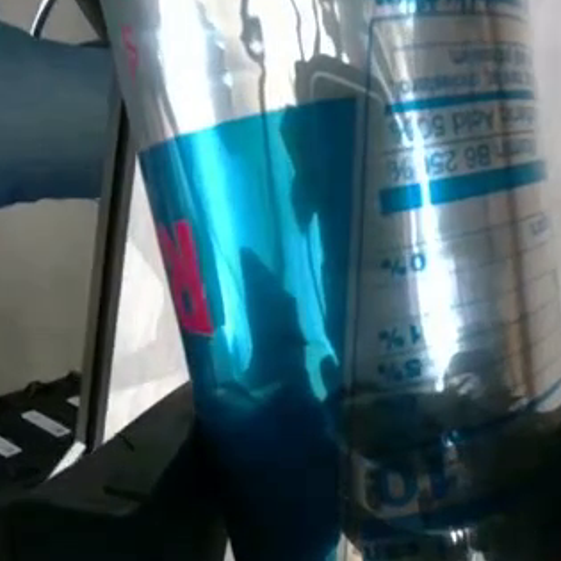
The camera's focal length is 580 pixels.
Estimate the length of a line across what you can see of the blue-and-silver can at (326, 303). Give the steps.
True size ~ 5.0 cm
Opposite edges: (181, 319), (556, 278)
Size in pixels = sqrt((556 - 181)**2 + (319 - 278)**2) = 377 px
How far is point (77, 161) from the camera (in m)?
0.466
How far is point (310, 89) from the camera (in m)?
0.063
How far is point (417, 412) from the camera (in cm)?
6.8
